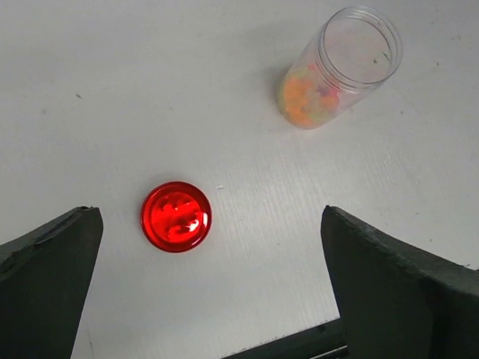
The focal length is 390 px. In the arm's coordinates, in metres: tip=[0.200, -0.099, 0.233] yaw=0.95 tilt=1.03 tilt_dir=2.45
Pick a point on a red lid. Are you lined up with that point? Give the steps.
Red lid: at (177, 214)
Going straight down, the gripper lands at: (183, 221)
Gap right in the picture: about -0.006 m
Gap up in the picture: about 0.007 m
Picture right, in the arm's axes = (cos(yaw), sin(yaw)) = (cos(0.95), sin(0.95)) = (0.582, 0.813)
Picture up, in the arm's axes = (-sin(yaw), cos(yaw)) = (-0.813, 0.582)
Move = gap right * picture right + gap up * picture up = -0.006 * (0.582, 0.813) + 0.007 * (-0.813, 0.582) = (-0.009, -0.001) m
Goal = tip + move = (0.200, -0.099) + (-0.009, -0.001) = (0.191, -0.100) m
Distance to move = sqrt((-0.009)^2 + (-0.001)^2) = 0.009 m
Lined up (within 0.02 m)? 0.009 < 0.02, so yes
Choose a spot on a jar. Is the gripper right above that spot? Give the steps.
Jar: at (349, 60)
Going straight down, the gripper lands at: (183, 221)
Gap right in the picture: about 0.115 m
Gap up in the picture: about 0.116 m
Picture right, in the arm's axes = (cos(yaw), sin(yaw)) = (cos(0.95), sin(0.95)) = (0.582, 0.813)
Picture up, in the arm's axes = (-sin(yaw), cos(yaw)) = (-0.813, 0.582)
Move = gap right * picture right + gap up * picture up = 0.115 * (0.582, 0.813) + 0.116 * (-0.813, 0.582) = (-0.027, 0.161) m
Goal = tip + move = (0.200, -0.099) + (-0.027, 0.161) = (0.173, 0.062) m
Distance to move = sqrt((-0.027)^2 + 0.161^2) = 0.163 m
Lined up (within 0.02 m)? 0.163 >= 0.02, so no
